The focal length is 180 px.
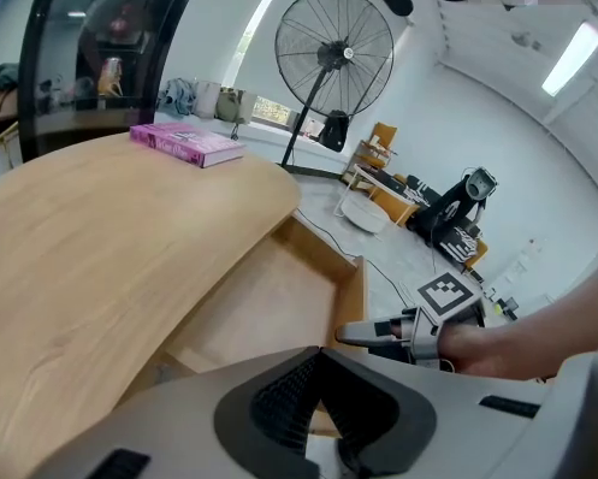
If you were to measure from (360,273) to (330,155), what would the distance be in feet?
7.044

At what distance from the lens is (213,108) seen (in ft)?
3.474

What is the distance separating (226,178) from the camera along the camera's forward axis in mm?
333

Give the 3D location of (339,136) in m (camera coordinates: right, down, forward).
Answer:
(0.481, -1.303, 2.119)

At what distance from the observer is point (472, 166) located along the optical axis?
81.03 inches

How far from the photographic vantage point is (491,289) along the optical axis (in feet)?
5.932

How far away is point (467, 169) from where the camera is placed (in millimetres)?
2116

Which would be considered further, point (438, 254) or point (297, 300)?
point (438, 254)

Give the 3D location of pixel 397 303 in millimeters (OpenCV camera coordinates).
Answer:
(583, 380, 940)

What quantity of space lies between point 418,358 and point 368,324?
6.8cm

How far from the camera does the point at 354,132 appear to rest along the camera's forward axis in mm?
2266

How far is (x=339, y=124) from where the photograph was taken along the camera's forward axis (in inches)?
80.14

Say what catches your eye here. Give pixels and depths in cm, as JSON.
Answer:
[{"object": "flat pink book", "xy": [185, 143], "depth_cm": 32.4}]

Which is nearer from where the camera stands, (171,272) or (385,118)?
(171,272)

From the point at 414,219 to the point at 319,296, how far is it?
8.086 feet

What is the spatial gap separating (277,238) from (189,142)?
0.922ft

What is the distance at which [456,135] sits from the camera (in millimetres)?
2109

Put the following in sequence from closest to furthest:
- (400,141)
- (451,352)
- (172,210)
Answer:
(451,352) → (172,210) → (400,141)
